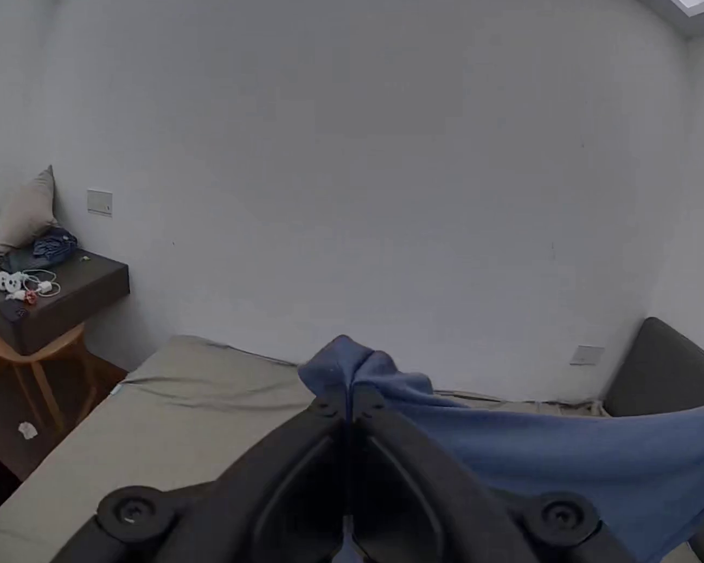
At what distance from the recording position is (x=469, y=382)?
1.134 m

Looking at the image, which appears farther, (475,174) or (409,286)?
(409,286)

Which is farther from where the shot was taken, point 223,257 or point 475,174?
point 223,257

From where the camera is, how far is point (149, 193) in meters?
0.979

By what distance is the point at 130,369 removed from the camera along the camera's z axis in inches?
51.40

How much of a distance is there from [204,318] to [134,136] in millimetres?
777

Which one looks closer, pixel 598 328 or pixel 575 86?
pixel 575 86

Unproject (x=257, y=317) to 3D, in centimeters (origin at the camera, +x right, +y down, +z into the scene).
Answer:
(-35.0, 13.6, 110.6)

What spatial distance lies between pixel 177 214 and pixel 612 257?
165.9cm

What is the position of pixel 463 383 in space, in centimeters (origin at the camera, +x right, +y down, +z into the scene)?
(44.0, 41.3, 113.8)

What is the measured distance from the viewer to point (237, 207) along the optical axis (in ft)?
3.182

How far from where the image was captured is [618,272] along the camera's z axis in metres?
0.929

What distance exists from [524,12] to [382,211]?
87.6cm

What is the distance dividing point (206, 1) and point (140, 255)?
40.47 inches

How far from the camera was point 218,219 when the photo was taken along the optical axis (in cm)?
99.0

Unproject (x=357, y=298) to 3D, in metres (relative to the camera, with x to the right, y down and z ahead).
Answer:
(0.019, 0.059, 1.045)

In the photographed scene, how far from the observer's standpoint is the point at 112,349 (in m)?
1.274

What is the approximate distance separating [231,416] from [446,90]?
1.199 metres

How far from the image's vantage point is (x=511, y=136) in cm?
81.9

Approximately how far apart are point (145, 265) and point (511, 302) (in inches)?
55.97

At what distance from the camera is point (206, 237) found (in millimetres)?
1017
